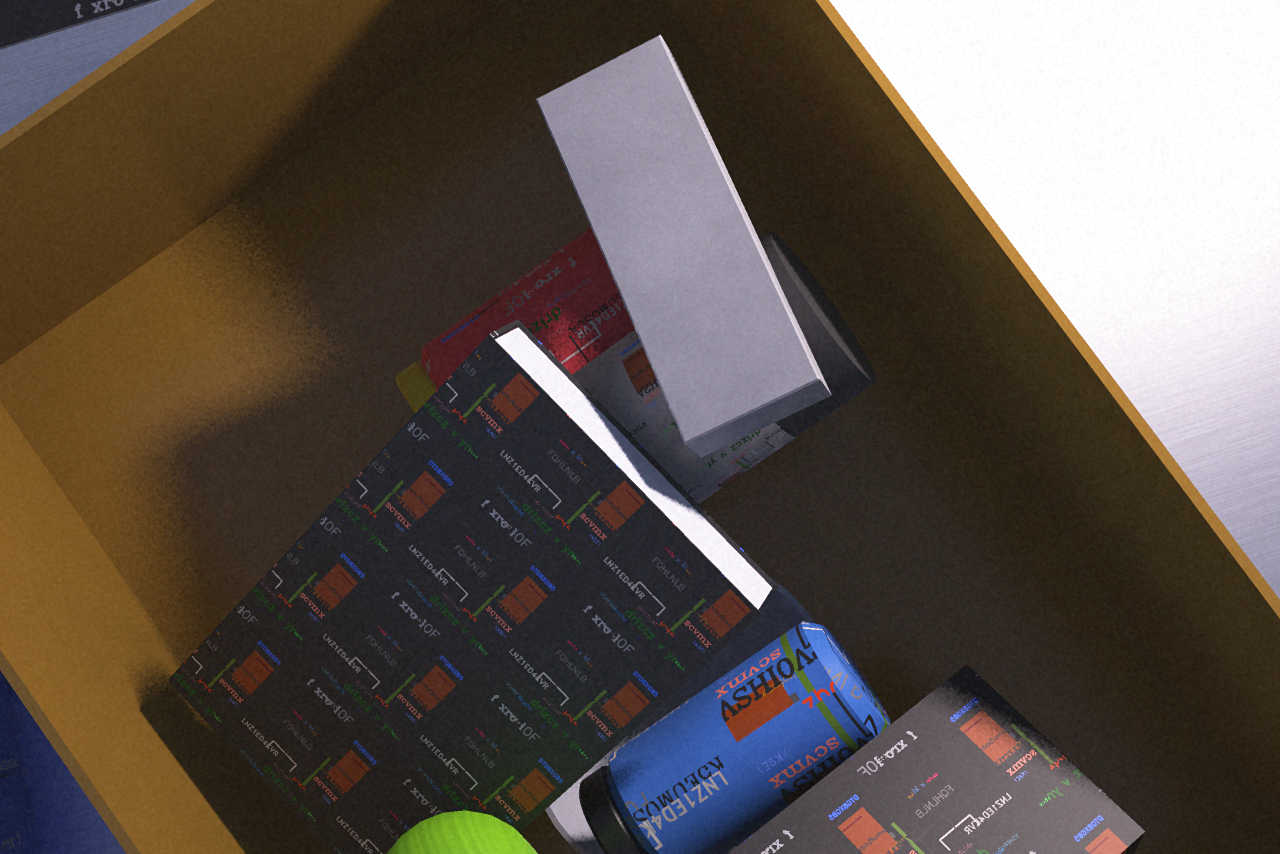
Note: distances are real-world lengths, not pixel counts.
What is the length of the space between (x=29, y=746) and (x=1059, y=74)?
0.618 meters

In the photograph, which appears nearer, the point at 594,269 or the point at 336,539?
the point at 336,539

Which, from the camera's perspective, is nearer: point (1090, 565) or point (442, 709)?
point (442, 709)

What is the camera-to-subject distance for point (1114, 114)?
0.886 m

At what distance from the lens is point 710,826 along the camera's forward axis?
732 millimetres

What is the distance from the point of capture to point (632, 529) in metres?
0.662

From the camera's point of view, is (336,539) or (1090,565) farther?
(1090,565)

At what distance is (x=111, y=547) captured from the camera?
0.863m

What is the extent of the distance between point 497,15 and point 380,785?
397mm

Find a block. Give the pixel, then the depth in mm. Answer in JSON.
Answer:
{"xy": [681, 249], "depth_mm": 674}

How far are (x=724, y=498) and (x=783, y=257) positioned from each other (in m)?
0.194

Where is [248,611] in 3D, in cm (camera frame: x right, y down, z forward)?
(-16.2, 7.6, 71.8)

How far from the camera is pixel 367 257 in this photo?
876 millimetres

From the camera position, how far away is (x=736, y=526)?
865 mm

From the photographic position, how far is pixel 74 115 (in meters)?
0.675

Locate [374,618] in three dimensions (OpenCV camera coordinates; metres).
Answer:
(-0.107, 0.078, 0.702)

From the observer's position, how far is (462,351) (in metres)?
0.791

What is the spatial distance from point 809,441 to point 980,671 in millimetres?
141
